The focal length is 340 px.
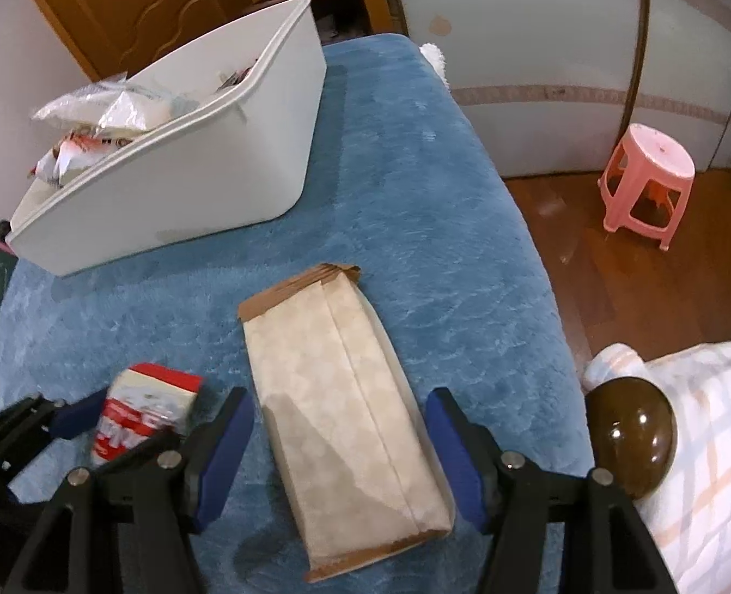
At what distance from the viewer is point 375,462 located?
106 mm

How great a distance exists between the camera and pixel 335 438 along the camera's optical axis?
0.371 feet

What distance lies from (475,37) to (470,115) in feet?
0.814

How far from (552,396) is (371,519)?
0.272 ft

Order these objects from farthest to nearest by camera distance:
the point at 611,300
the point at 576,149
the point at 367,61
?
the point at 576,149 > the point at 611,300 > the point at 367,61

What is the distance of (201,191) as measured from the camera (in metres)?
0.159

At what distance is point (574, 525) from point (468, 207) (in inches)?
5.92

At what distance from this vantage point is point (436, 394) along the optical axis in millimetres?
110

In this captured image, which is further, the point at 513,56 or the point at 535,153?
the point at 535,153

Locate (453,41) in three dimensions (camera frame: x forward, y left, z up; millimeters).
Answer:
(620, -230, 626)

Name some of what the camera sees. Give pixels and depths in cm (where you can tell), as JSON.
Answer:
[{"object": "long tan paper snack pack", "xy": [344, 410], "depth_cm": 11.7}, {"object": "brown bedpost knob", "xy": [630, 435]}, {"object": "pink stool", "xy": [649, 176]}, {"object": "checked bed cover", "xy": [709, 448]}]

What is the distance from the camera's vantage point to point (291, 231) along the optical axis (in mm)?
184

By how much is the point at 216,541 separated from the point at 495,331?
156mm

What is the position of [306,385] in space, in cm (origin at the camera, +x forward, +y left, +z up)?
(12.6, 2.3, -3.4)

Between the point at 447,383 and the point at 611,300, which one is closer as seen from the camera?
the point at 447,383

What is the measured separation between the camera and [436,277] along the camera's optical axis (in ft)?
0.495

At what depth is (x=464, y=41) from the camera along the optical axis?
0.619 meters

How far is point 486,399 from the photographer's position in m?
0.121
